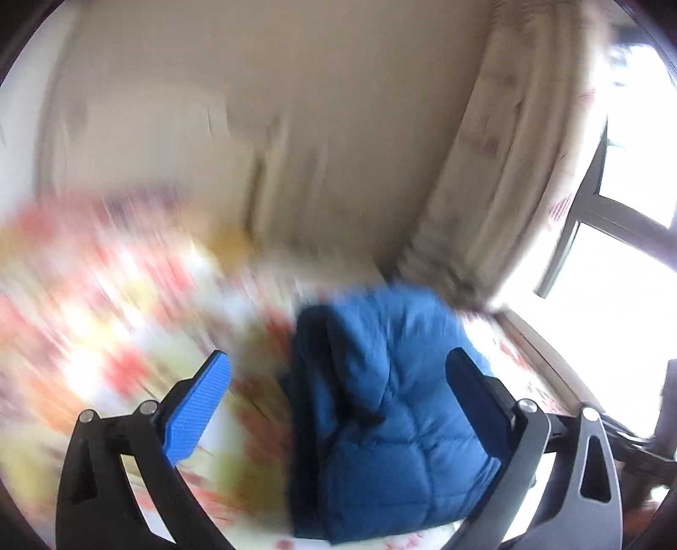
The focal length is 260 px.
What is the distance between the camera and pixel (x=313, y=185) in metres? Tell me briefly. It's roughly 1.105 m from the lens.
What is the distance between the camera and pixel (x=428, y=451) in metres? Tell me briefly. It's roughly 0.140 m from the lens.
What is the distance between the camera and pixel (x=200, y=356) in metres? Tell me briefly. It's roughly 0.280 m from the lens.
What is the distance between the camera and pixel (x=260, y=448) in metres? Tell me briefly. It's roughly 0.200 m from the lens.
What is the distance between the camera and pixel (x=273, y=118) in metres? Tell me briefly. It's roughly 0.948 m from the lens.
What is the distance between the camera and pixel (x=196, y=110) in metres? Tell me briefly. It's roughly 0.851 m from the lens.
